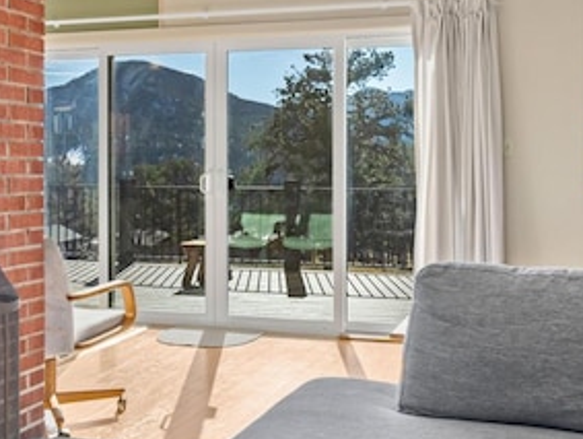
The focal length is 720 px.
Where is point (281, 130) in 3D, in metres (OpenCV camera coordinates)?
(-0.06, -0.62, 5.04)

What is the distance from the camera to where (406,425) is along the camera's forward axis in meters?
1.78

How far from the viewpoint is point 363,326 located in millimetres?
4968

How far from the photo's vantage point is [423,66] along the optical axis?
4526 mm

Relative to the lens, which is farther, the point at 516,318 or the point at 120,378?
the point at 120,378

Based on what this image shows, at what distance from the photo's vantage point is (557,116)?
4.33 metres

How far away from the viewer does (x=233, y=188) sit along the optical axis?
518 cm

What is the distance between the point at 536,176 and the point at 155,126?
272 centimetres

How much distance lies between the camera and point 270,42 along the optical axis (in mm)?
5032

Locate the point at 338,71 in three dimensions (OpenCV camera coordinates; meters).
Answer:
(0.33, -1.01, 4.88)

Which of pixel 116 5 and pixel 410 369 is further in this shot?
pixel 116 5

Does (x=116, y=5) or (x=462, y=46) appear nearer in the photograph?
(x=462, y=46)

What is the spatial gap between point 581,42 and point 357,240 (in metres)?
1.94

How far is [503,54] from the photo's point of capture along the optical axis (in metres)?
4.42

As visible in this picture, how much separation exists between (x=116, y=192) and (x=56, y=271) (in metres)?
2.46

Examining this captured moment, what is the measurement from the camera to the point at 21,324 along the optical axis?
2.88 meters

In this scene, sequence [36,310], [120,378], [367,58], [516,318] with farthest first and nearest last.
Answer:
[367,58] → [120,378] → [36,310] → [516,318]

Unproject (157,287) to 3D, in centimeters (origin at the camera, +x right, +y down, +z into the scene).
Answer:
(-95, 49, 540)

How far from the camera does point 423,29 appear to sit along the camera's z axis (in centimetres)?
451

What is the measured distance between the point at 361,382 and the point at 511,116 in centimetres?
277

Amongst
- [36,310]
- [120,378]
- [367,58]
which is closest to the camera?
[36,310]

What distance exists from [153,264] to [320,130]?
62.2 inches

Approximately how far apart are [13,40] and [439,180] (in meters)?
2.63
